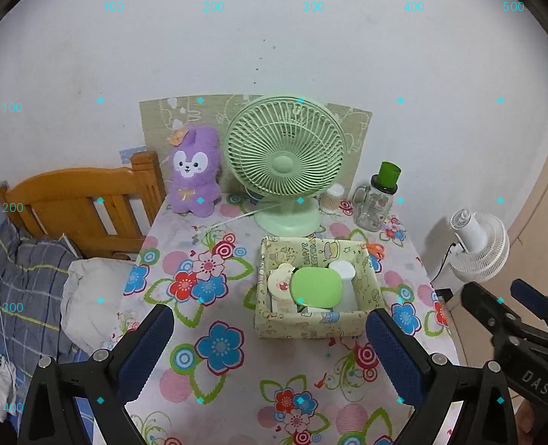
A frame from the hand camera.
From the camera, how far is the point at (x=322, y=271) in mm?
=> 402mm
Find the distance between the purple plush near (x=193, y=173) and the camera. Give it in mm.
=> 519mm
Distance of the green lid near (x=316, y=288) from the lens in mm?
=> 383mm
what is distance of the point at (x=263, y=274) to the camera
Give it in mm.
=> 349mm
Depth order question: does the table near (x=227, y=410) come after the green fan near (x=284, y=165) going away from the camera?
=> no
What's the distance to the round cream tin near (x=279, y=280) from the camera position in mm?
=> 410mm
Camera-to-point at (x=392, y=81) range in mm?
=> 457mm
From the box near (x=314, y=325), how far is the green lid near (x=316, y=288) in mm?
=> 81mm
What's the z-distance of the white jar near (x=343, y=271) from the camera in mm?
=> 420mm
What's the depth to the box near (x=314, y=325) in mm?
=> 313mm
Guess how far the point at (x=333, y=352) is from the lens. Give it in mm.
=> 347mm
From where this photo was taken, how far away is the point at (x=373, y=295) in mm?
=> 347mm
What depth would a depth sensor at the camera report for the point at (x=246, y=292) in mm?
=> 429mm
